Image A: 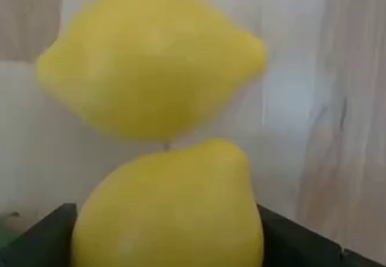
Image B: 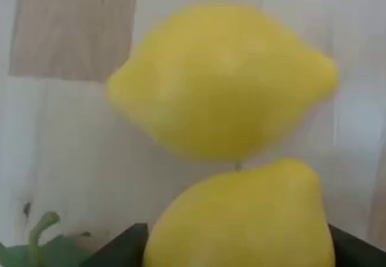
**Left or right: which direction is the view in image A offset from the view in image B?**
right

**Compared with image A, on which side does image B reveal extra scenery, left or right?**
left

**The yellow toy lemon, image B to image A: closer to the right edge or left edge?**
left edge

